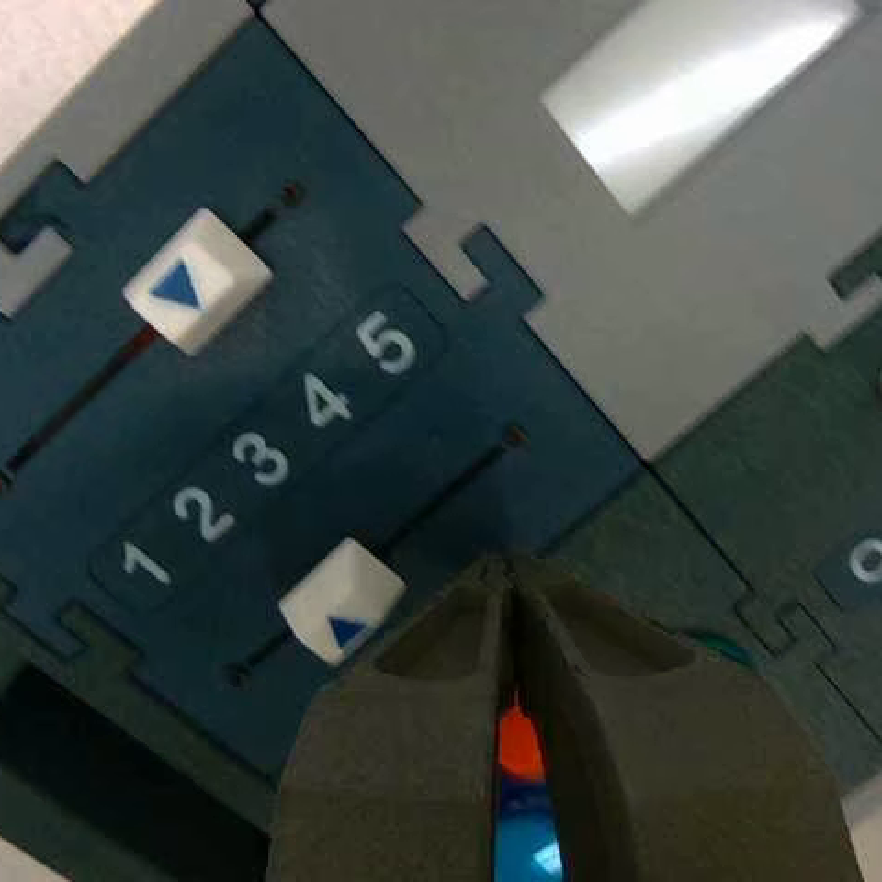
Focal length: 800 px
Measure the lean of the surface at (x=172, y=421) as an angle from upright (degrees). 89
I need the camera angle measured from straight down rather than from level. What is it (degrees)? 20
